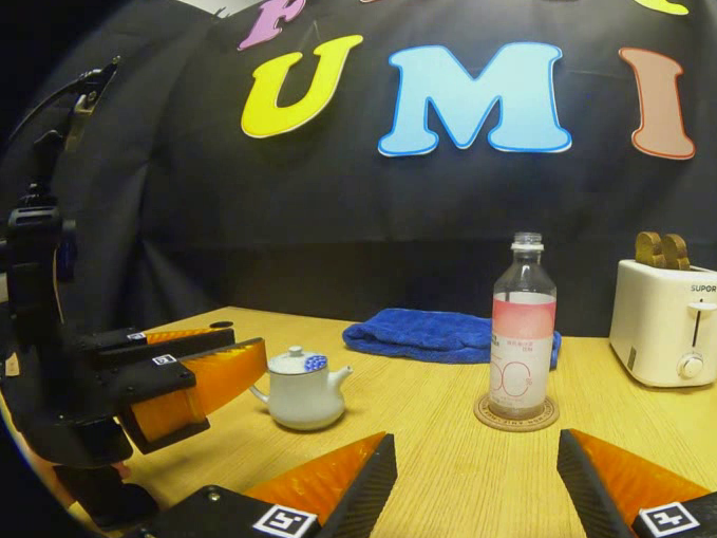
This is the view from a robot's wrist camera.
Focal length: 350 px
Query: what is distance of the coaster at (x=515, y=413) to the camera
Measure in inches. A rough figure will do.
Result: 10 inches
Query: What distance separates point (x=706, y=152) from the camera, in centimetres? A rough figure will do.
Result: 35 centimetres
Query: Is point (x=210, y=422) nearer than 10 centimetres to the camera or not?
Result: no
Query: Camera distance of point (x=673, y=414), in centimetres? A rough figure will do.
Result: 19 centimetres
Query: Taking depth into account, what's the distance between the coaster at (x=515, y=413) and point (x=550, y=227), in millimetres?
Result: 383 millimetres
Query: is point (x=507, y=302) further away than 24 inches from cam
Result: no
